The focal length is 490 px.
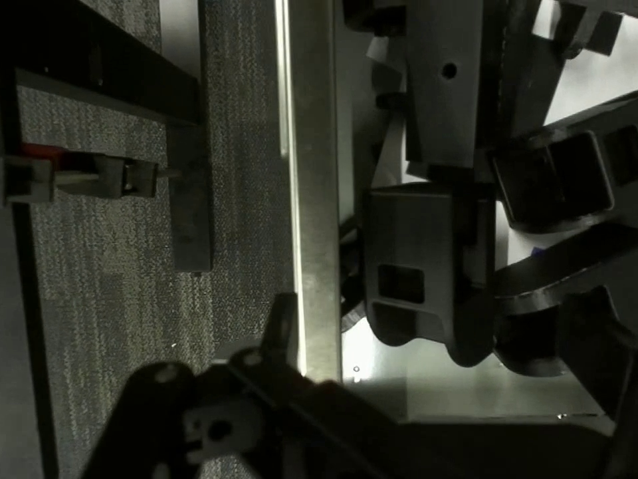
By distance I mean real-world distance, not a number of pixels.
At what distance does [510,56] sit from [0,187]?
9.08 inches

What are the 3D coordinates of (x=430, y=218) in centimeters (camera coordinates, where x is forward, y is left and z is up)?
(19.0, -4.4, 0.8)

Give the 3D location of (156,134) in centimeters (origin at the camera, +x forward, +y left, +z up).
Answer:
(94.5, 31.0, 20.1)

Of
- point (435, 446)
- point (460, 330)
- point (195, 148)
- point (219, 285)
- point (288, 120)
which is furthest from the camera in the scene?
point (219, 285)

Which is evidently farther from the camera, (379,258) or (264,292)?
(264,292)

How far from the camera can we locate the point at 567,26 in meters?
0.225

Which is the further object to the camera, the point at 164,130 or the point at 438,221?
the point at 164,130

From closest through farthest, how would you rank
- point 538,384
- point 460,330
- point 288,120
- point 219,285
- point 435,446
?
point 435,446 → point 288,120 → point 460,330 → point 538,384 → point 219,285

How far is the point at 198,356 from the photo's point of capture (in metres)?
1.016

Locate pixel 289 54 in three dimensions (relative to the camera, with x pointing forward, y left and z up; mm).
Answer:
(174, 10, 66)

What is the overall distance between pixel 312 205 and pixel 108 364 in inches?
38.59

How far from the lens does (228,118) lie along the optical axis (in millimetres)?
934

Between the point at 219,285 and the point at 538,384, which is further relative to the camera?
the point at 219,285

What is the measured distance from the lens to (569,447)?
0.087m

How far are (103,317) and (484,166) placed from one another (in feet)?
3.088

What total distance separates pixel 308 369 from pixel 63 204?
3.034 ft

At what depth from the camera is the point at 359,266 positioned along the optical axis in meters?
0.235

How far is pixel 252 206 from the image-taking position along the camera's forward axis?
96.2 cm

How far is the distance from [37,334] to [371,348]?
17.0 centimetres

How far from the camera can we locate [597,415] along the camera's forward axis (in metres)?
0.270

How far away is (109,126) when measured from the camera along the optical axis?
946 mm

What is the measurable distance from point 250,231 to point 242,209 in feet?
0.150

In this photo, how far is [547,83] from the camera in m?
0.242
